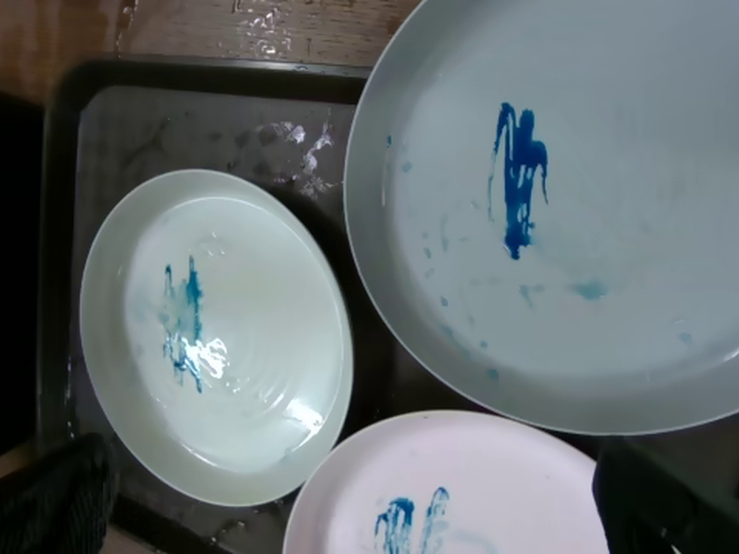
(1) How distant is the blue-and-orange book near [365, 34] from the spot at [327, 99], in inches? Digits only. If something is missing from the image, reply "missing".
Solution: missing
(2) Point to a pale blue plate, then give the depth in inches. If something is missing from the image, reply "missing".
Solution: [607, 216], 7.6 inches
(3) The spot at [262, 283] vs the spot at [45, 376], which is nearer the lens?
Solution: spot at [262, 283]
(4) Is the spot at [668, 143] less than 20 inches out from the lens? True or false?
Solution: true
